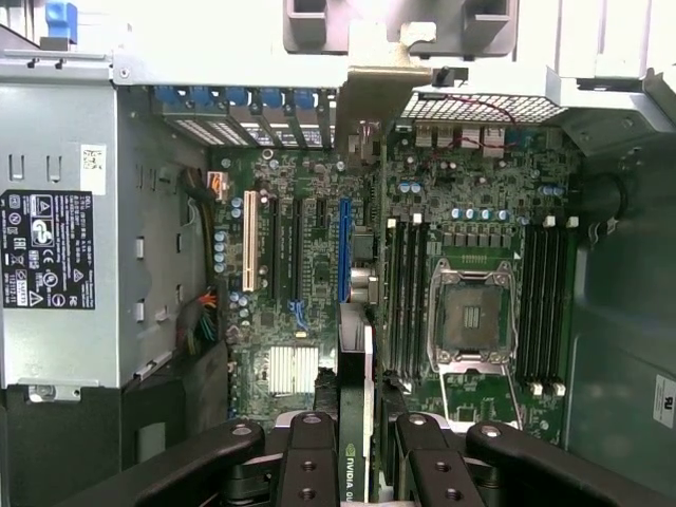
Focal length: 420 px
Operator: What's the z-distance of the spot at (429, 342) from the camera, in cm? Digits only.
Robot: 37.2
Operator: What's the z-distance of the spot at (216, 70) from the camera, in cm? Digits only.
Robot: 21.1
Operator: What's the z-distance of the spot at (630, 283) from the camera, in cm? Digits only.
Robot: 29.9
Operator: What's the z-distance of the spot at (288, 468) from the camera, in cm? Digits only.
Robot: 8.3
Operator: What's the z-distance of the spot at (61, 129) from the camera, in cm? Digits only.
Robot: 21.7
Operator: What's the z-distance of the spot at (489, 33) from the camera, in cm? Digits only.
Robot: 35.2
